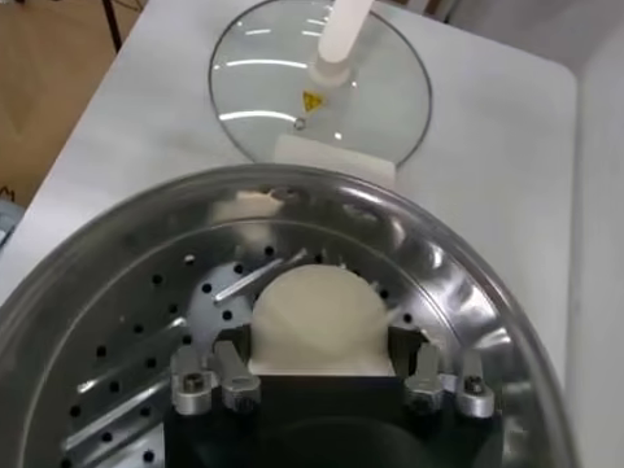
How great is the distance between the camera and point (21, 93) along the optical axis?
49.84 inches

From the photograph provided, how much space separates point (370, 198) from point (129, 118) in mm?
361

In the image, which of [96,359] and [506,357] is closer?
[506,357]

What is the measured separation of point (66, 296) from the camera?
22.6cm

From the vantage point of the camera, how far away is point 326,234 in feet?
0.988

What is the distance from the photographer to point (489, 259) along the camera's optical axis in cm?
48.8

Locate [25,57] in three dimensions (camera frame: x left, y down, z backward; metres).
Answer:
(0.912, -0.560, -1.313)

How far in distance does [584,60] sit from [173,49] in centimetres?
56.4

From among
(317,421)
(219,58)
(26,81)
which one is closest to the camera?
(317,421)

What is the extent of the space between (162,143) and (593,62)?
22.72 inches

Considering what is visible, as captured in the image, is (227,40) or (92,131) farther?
(227,40)

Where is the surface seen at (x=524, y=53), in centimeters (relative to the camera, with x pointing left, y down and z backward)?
(-30.5, -25.9, -61.6)

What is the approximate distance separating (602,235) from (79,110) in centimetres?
136.1

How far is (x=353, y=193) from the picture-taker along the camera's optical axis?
0.246 m

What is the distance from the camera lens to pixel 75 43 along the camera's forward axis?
4.459 ft

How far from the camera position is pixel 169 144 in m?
0.481

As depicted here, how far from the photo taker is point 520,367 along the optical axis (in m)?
0.225

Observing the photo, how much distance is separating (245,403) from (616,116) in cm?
56.7

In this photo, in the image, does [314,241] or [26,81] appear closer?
[314,241]

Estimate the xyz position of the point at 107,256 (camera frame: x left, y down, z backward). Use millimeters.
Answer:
(115, 12, -234)

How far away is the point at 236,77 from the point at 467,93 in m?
0.304

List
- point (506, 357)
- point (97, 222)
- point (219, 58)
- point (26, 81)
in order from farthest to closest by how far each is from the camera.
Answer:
point (26, 81) → point (219, 58) → point (506, 357) → point (97, 222)

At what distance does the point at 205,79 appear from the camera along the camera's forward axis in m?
0.518
